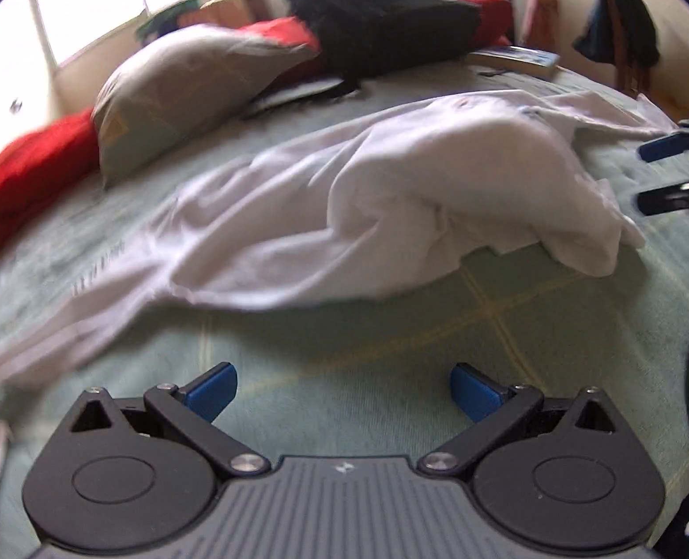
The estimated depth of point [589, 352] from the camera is 14.5 centimetres.
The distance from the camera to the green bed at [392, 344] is 17.3 centimetres.
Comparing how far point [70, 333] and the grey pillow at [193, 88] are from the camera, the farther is the grey pillow at [193, 88].
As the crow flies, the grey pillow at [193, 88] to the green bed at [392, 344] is 56.5 centimetres.
